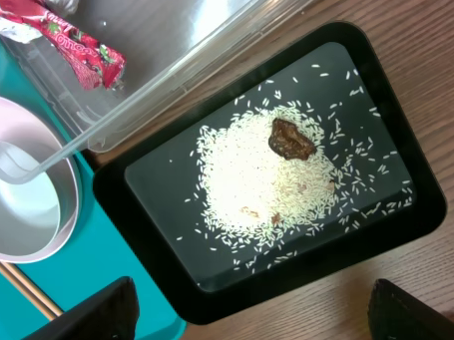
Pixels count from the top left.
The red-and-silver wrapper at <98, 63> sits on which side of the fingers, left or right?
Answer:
Pretty sure it's left.
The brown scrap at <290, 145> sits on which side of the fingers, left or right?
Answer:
Pretty sure it's right.
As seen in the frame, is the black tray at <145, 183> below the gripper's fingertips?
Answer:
Nope.
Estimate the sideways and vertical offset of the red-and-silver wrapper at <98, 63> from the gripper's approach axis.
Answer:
It's 12.3 cm left and 4.7 cm up.
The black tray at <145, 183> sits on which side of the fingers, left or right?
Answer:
Pretty sure it's left.
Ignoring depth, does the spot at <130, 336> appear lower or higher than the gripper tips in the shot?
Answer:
The spot at <130, 336> is lower in the shot.
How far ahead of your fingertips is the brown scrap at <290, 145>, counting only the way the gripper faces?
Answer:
The brown scrap at <290, 145>: 18.6 cm.
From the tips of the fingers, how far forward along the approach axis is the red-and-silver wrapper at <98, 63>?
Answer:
Something like 19.8 cm.
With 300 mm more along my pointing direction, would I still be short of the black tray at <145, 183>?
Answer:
Nope.
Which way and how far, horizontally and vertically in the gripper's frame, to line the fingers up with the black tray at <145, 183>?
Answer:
Move 11.2 cm left and 7.4 cm down.
